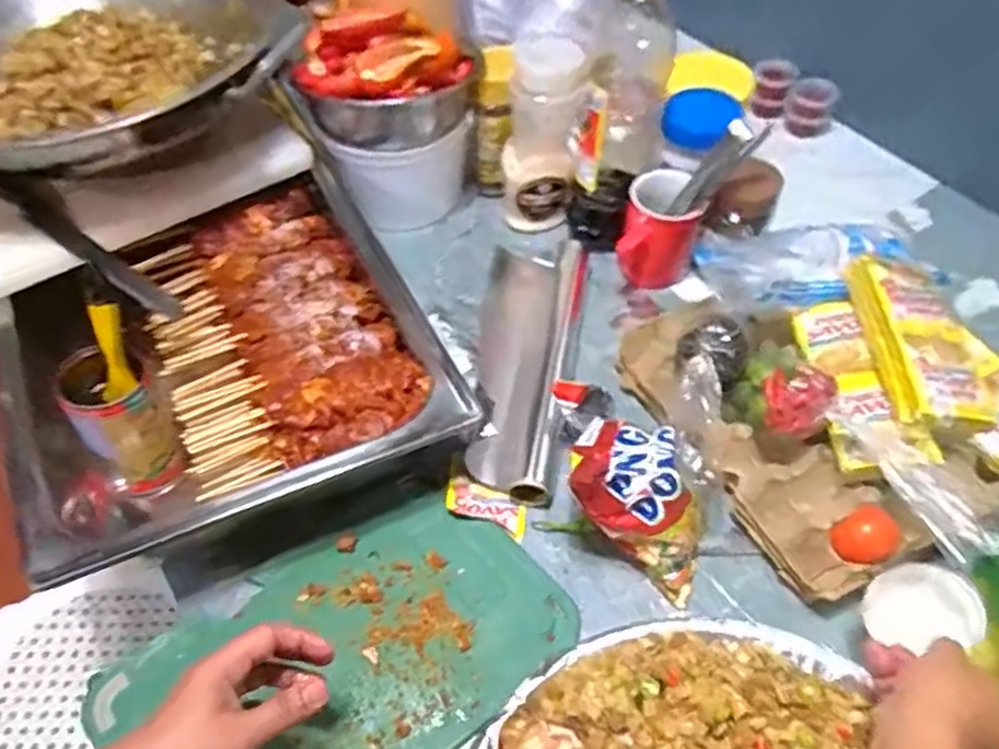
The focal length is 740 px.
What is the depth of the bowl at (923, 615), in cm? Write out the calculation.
Opposite edges: (860, 609), (985, 609)
Physical span: about 8.7 cm
Span in the image = 985 - 860 = 125 px
Distance = focal length * physical span / span in the image = 740 * 8.7 / 125 = 51.5 cm
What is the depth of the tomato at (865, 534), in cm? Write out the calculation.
Opposite edges: (828, 534), (902, 534)
Physical span: about 5.6 cm
Span in the image = 902 - 828 = 74 px
Distance = focal length * physical span / span in the image = 740 * 5.6 / 74 = 56.0 cm
